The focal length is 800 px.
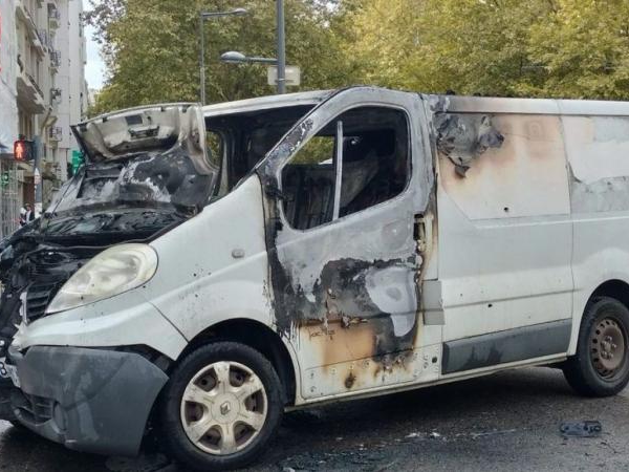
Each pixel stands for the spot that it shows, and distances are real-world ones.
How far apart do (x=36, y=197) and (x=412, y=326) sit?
52.8ft

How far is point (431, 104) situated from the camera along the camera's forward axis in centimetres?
516

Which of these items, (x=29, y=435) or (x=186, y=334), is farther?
(x=29, y=435)

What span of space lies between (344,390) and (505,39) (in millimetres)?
22521

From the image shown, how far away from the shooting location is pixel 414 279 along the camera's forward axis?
4.95 metres

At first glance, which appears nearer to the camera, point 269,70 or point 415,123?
point 415,123

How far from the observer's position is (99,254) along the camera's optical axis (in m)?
4.23

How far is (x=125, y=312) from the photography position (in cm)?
402

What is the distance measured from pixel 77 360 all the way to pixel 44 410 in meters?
0.39

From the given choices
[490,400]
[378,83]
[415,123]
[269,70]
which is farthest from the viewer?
[378,83]

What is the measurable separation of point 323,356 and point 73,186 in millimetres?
2233

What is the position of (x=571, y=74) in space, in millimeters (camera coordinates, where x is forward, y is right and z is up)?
(23648, 7641, 4778)

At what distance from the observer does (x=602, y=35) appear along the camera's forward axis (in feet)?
74.7

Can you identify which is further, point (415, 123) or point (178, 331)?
point (415, 123)

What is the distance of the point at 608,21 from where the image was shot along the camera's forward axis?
2327 centimetres

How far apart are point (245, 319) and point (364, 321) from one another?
78 centimetres

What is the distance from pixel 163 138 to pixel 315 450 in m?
2.18

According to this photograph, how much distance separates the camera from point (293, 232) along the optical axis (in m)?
4.52

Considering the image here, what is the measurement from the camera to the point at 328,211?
194 inches

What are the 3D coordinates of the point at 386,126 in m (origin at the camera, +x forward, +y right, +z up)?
(5.22, 0.47, 0.72)

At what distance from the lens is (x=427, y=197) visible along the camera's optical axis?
16.5 feet

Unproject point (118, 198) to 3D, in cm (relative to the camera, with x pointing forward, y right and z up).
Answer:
(517, -126, 24)

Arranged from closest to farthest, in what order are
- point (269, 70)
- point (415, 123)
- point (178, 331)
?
point (178, 331) < point (415, 123) < point (269, 70)
